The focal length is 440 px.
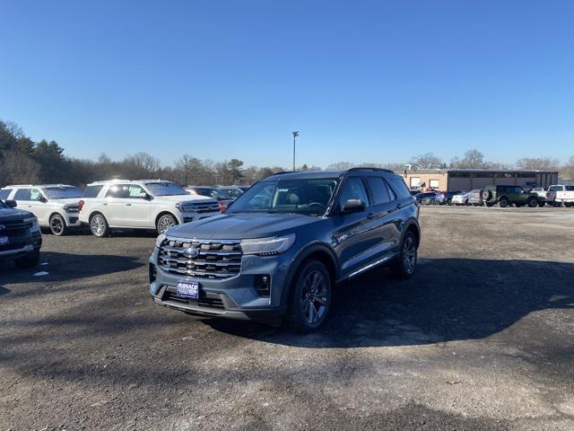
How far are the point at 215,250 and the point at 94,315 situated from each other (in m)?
2.30

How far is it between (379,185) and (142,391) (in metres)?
4.70

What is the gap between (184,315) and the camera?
5.61 meters

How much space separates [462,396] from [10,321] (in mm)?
5235

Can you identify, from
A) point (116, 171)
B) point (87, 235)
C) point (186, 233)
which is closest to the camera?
point (186, 233)

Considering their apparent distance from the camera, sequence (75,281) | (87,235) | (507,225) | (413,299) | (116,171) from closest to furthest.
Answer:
(413,299) → (75,281) → (87,235) → (507,225) → (116,171)

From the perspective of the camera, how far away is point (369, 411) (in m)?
3.27

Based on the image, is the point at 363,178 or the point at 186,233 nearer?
the point at 186,233

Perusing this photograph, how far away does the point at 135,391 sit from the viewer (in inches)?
142

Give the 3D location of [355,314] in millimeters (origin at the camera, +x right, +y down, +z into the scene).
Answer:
(867, 1252, 5602)

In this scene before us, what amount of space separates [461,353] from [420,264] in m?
4.90

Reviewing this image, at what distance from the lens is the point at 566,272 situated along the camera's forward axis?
826 cm

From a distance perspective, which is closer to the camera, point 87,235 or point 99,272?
point 99,272

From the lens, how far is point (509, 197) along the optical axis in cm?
3875

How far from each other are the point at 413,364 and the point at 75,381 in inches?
118

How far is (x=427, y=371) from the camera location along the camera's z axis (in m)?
3.93

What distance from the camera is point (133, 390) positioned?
3648 millimetres

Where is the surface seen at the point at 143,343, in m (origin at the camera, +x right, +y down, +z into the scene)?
(-1.52, 1.35, 4.69)

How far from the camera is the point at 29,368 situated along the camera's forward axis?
410 centimetres

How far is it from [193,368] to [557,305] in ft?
16.3

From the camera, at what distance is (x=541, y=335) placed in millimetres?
4867

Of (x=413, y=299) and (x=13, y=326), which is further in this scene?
(x=413, y=299)

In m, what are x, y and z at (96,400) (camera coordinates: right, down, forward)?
(-1.49, 1.45, 3.48)
